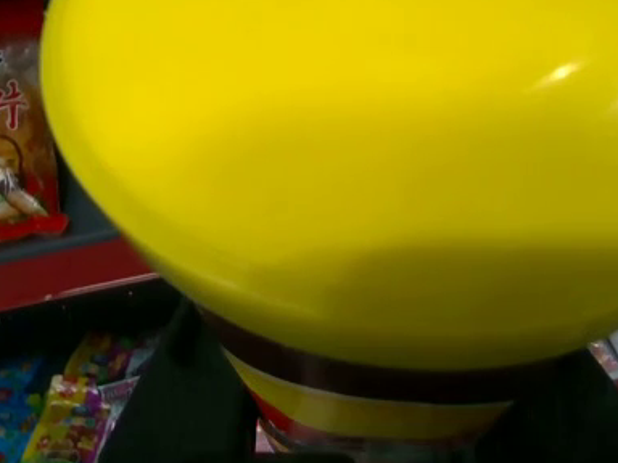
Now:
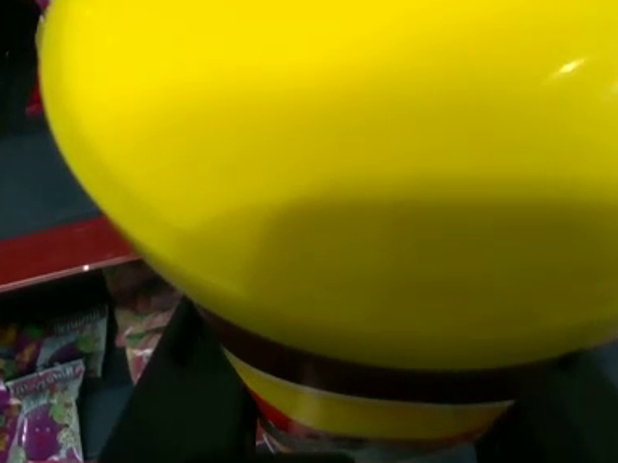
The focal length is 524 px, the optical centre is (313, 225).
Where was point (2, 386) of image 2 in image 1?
[95, 390]
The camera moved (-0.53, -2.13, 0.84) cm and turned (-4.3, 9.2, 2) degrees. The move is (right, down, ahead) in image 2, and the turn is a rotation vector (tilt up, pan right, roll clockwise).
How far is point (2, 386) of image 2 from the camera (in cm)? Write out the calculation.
Same point in image 1: (95, 390)
Lens distortion: small
With the camera's turn undone = (95, 390) rotated by (4.3, -9.2, -2) degrees = (0, 369)
Disparity in y = 369 - 386 = -17 px
Pixels from centre = 369 - 225 = 144 px
Depth = (focal length × move down - pixels from centre × move ahead) / disparity = (524 × (-2.13) - 144 × 0.84) / (-17) = (-1116.12 - 120.96) / (-17) = -1237.08 / (-17) = 72.8 cm
